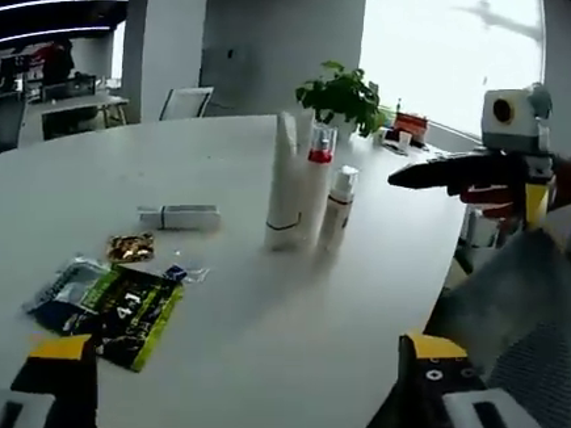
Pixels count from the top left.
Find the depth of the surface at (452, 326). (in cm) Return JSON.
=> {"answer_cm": 29.7}
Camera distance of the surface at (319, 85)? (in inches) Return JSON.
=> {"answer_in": 41.6}
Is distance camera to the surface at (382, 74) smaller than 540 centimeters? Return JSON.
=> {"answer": true}
